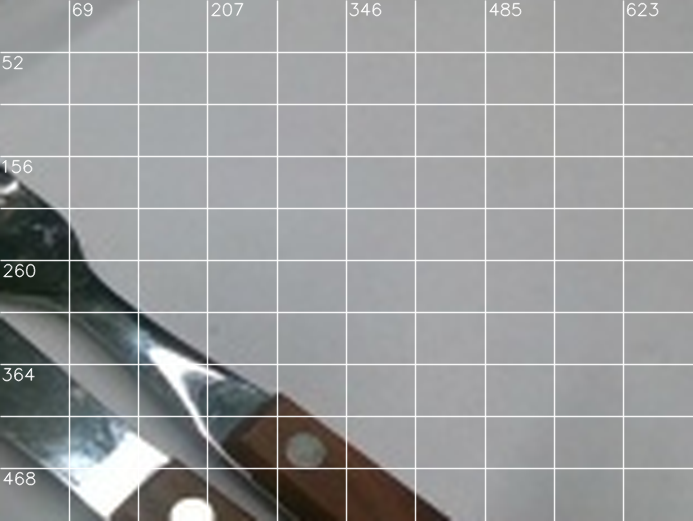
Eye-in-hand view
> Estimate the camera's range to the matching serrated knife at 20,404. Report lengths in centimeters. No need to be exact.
14
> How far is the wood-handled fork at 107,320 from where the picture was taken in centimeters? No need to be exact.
16
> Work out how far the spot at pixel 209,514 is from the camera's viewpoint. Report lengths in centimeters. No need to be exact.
13
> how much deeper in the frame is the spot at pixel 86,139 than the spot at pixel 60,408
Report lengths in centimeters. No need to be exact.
5
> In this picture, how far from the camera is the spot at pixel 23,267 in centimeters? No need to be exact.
16
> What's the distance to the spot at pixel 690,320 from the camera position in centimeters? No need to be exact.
18
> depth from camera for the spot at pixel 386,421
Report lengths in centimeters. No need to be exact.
16
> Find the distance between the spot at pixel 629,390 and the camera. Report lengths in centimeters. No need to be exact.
17
